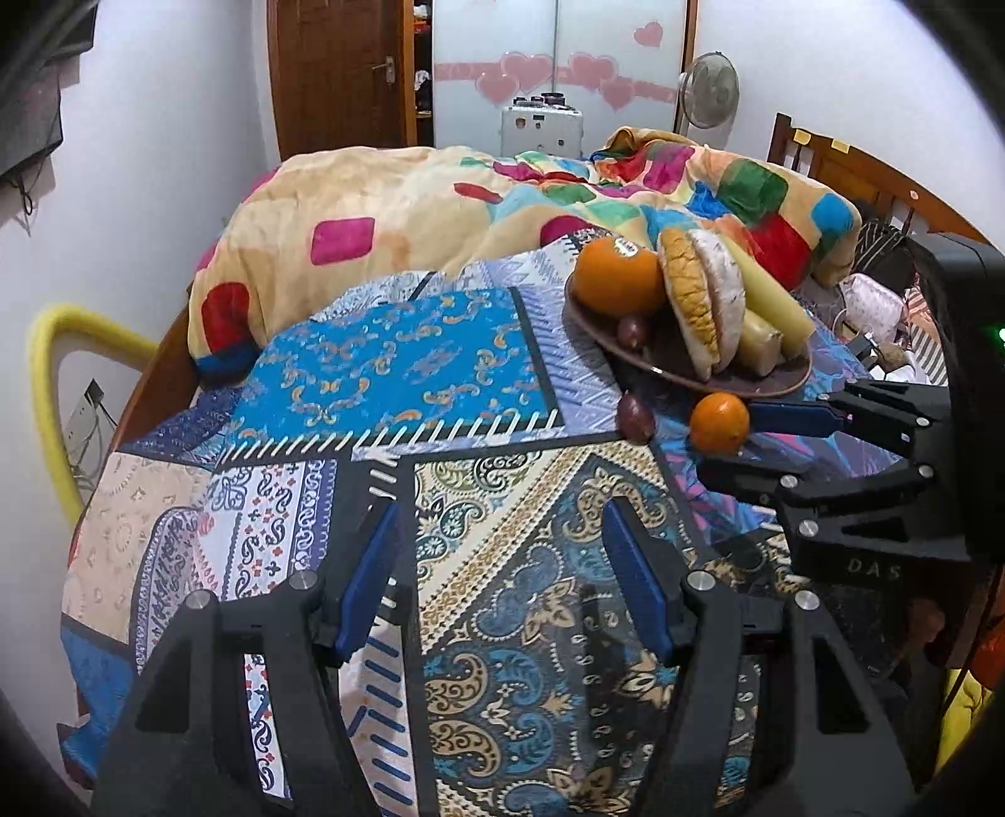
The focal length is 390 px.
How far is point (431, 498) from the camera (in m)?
0.167
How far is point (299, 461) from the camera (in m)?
0.180
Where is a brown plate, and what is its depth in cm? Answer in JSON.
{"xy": [664, 356], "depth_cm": 22.3}
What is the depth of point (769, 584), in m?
0.127
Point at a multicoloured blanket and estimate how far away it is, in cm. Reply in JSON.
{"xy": [340, 219], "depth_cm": 46.8}
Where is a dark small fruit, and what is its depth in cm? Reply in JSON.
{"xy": [636, 421], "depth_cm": 18.7}
